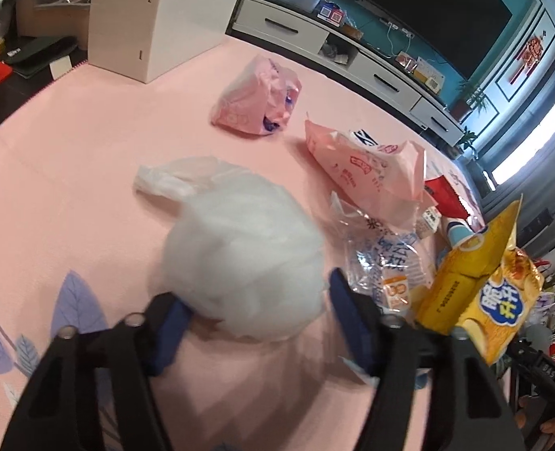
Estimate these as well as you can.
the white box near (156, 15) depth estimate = 13 centimetres
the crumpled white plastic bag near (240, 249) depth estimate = 8 centimetres
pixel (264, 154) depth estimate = 20 centimetres
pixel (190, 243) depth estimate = 8 centimetres
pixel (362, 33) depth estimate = 128 centimetres
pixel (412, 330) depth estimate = 7 centimetres
